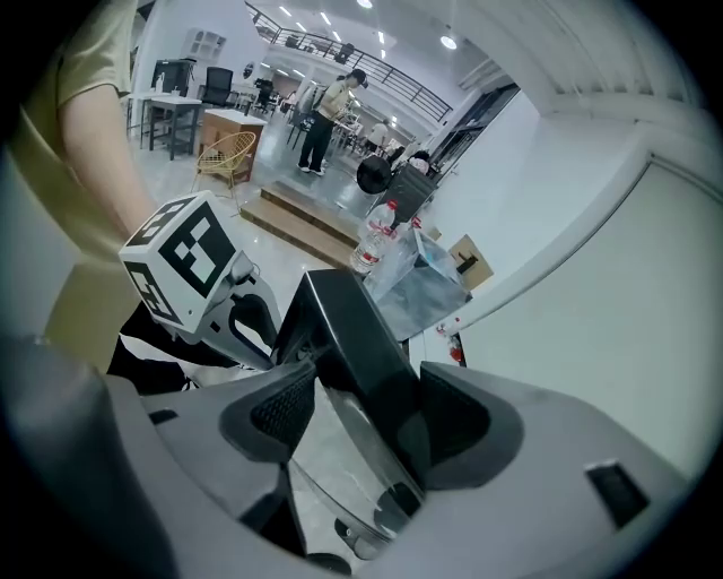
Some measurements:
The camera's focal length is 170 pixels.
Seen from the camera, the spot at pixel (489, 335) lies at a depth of 1.06 meters.
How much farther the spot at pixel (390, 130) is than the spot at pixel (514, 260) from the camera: 3.81 meters.
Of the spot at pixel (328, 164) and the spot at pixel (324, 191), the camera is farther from the spot at pixel (328, 164).
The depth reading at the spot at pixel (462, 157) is 2.25 meters.
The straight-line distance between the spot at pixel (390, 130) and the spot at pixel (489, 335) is 6.74 meters.
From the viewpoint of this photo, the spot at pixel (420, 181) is 1.92 meters away.
